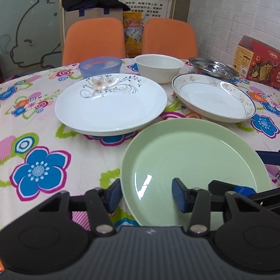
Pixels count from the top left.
the pale green plate at <194, 164> observed depth: 0.19 m.
the red cracker box at <261, 62> camera distance: 0.40 m.
the blue-rimmed plate at <212, 99> camera depth: 0.31 m.
depth reading for the spot at pixel <128, 148>: 0.18 m.
nearest to cam (the white floral plate at <110, 103>|the spot at pixel <201, 56>): The white floral plate at <110, 103>.
farther from lens, the spot at pixel <266, 49> or the spot at pixel <147, 176>: The spot at pixel <266, 49>.
camera-nearest of the spot at pixel <263, 152> and the spot at pixel <158, 107>: The spot at pixel <263, 152>.
